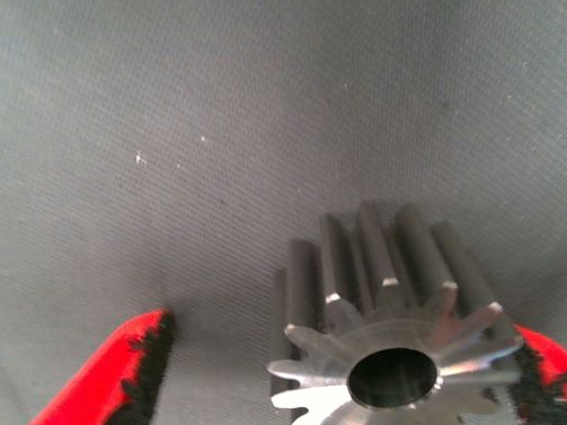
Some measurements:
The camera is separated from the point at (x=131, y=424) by 68mm.
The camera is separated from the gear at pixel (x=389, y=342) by 69mm.
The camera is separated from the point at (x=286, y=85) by 72mm.
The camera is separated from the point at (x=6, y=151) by 78mm.
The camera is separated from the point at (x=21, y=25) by 68mm.
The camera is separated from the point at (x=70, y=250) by 88mm.
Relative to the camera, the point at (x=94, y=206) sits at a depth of 83mm.
